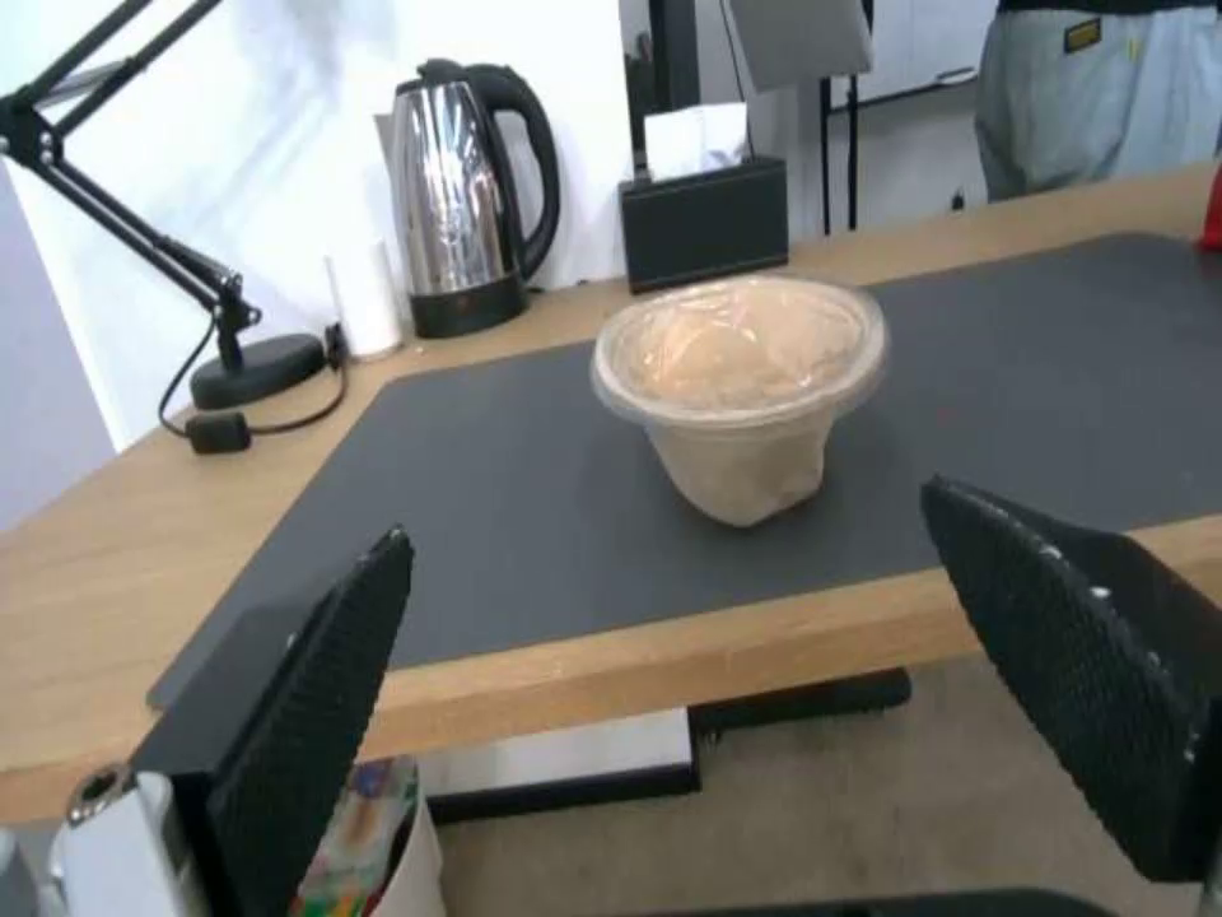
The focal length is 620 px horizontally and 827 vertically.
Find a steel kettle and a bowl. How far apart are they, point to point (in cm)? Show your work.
Steel kettle: pixel (469, 252), depth ≈ 71.3 cm
Bowl: pixel (736, 371), depth ≈ 38.9 cm
Difference across the image ≈ 27.8 cm
Depth difference = 71.3 - 38.9 = 32.4 cm
Total distance = √(difference across the image² + depth difference²) = √(27.8² + 32.4²) = 42.7 cm
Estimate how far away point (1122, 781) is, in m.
0.078
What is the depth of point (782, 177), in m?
0.728
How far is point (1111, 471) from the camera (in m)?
0.280
